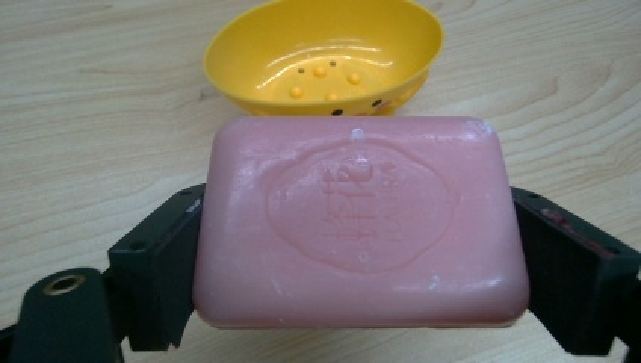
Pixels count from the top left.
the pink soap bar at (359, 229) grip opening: 5 centimetres
